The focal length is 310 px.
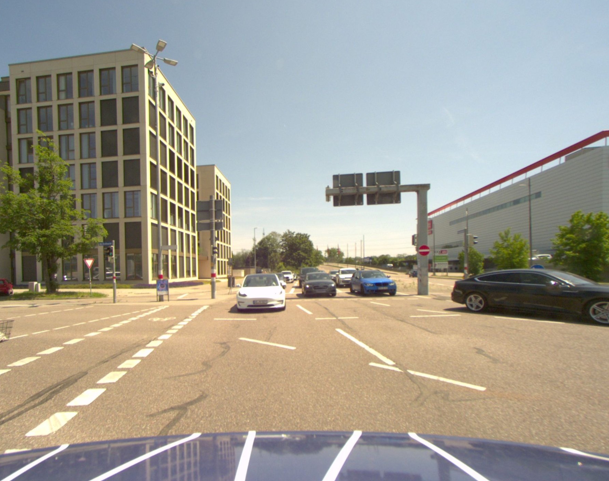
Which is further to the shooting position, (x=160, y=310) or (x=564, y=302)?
(x=160, y=310)

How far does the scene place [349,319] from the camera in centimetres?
1006

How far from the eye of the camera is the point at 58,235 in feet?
64.7

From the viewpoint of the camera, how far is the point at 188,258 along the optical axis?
44.7 metres

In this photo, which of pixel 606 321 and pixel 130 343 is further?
pixel 606 321

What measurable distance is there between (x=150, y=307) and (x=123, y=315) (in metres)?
3.03

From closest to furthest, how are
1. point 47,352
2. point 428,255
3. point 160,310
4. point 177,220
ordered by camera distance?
point 47,352 < point 160,310 < point 428,255 < point 177,220

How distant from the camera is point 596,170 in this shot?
271ft

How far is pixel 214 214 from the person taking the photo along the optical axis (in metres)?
18.5

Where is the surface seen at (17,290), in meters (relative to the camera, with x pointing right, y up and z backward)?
(-29.66, -4.92, -27.35)

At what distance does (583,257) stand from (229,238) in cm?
5803

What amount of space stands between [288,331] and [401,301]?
8.87 meters

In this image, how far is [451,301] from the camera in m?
11.5

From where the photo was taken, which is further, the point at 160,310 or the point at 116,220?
the point at 116,220

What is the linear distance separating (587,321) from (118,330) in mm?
12374

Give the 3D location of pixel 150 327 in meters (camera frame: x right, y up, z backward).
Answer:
(-4.76, -2.64, -8.70)

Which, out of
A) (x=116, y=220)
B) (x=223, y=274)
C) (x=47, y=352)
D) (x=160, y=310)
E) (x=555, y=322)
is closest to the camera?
(x=47, y=352)

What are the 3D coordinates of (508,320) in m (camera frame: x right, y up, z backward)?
(5.85, -2.40, -10.14)

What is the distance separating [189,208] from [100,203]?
1416cm

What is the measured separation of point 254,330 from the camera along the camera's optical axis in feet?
27.4

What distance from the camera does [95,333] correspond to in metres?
7.89

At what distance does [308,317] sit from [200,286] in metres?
28.1

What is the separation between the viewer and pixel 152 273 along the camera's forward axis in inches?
1288
